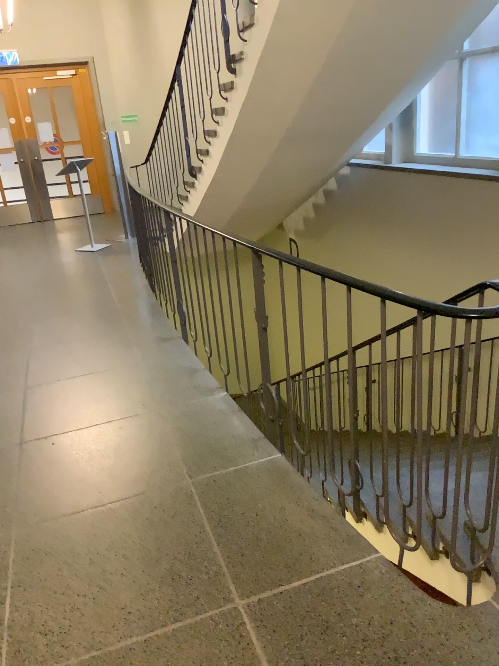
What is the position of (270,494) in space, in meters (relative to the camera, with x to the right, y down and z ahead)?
(0.09, 0.66, 2.17)

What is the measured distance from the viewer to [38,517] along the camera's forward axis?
84.6 inches

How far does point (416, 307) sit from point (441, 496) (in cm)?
86

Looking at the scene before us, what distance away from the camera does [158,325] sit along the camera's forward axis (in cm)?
409

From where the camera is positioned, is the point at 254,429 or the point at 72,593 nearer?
the point at 72,593

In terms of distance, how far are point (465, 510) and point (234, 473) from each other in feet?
3.06

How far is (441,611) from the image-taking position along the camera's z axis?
1.60 meters

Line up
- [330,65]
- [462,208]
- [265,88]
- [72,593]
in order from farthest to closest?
[462,208] > [265,88] > [330,65] > [72,593]

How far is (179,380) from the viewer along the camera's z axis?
10.5ft

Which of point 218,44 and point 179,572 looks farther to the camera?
point 218,44

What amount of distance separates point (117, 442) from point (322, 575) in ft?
4.05

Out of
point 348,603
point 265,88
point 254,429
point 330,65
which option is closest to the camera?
point 348,603

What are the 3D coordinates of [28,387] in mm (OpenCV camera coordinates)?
(-1307, 368, 3283)

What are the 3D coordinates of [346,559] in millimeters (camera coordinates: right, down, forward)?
(319, 766, 1810)

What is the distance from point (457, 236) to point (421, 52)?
62.0 inches

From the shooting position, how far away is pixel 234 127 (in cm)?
429

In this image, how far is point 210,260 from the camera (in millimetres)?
2910

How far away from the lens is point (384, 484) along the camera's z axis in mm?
2357

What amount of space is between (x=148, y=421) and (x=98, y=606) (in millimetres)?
1122

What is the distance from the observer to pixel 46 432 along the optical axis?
9.09 feet

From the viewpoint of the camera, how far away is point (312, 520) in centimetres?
200

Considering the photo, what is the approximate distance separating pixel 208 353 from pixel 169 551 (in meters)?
1.39

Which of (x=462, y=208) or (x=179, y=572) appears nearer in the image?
(x=179, y=572)
